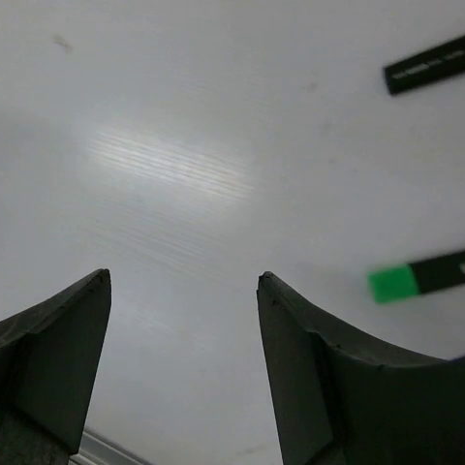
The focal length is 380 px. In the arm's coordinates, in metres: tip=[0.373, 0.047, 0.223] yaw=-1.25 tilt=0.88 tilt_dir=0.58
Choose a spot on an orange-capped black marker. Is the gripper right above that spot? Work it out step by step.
Orange-capped black marker: at (441, 60)
Spot straight below the gripper: (260, 245)
Gap right in the picture ~ 0.138 m
Gap up in the picture ~ 0.143 m
Picture right, in the arm's axes = (cos(yaw), sin(yaw)) = (cos(-1.25), sin(-1.25)) = (0.315, -0.949)
Picture up, in the arm's axes = (-sin(yaw), cos(yaw)) = (0.949, 0.315)
Move = gap right * picture right + gap up * picture up = 0.138 * (0.315, -0.949) + 0.143 * (0.949, 0.315) = (0.179, -0.086) m
Target = tip + move = (0.373, 0.047) + (0.179, -0.086) = (0.552, -0.039) m
Distance to move = sqrt(0.179**2 + (-0.086)**2) = 0.199 m
Lined up (within 0.02 m)? 0.199 >= 0.02, so no
